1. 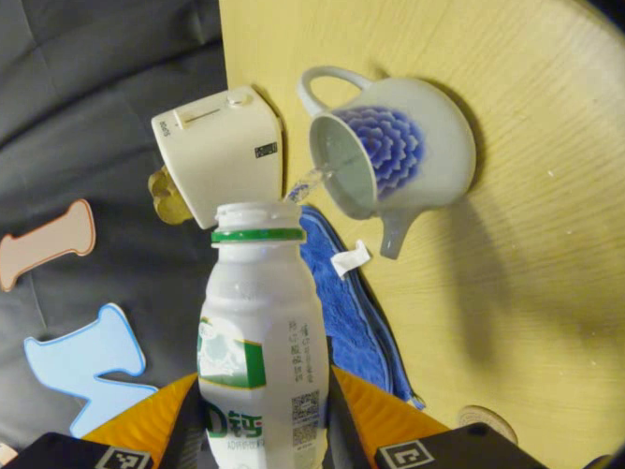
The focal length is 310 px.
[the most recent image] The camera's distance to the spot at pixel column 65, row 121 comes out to 51.1 centimetres.
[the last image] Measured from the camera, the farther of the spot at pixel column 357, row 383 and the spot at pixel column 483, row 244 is the spot at pixel column 483, row 244.
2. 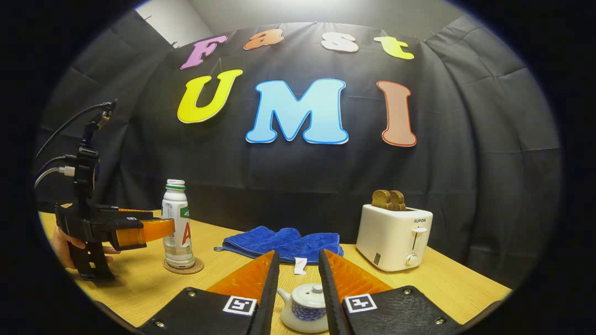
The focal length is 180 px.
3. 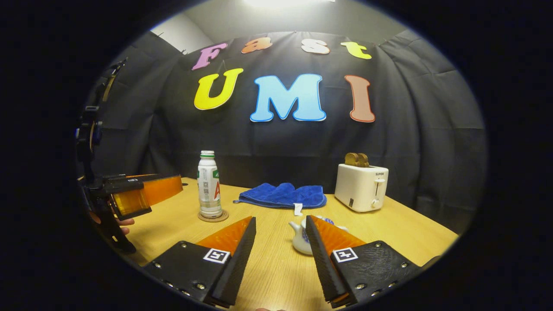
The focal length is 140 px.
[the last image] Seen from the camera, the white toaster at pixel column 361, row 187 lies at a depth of 36.5 centimetres.
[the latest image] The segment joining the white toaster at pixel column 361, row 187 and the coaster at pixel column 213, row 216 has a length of 45.0 centimetres.
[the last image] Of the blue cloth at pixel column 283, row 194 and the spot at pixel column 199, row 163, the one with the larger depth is the blue cloth at pixel column 283, row 194.
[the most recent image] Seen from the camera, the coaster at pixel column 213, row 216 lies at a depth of 32.2 centimetres.
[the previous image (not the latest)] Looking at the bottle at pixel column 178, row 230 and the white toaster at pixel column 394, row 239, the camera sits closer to the bottle.
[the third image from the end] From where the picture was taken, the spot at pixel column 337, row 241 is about 39.5 centimetres away.
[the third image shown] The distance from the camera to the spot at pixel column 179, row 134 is 71.0 centimetres.
